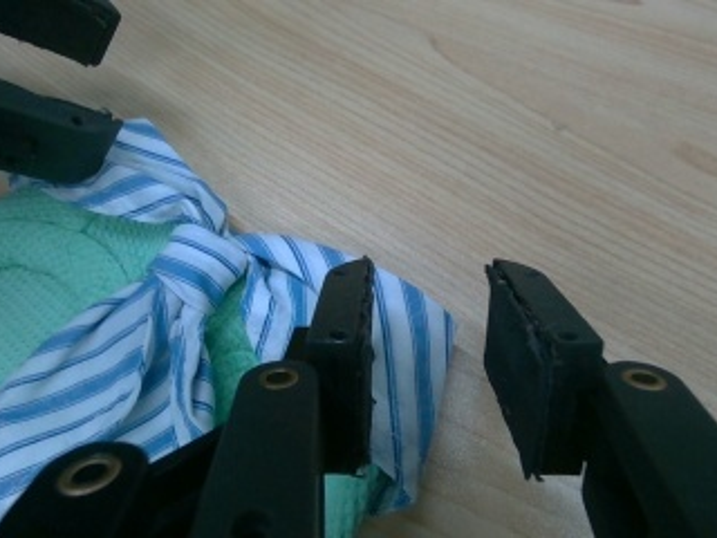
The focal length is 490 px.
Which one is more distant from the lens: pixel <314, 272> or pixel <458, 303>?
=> Pixel <458, 303>
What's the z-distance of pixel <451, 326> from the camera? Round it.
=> 11 cm
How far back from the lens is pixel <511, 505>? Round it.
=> 11 cm
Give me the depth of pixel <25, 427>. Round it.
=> 10 cm
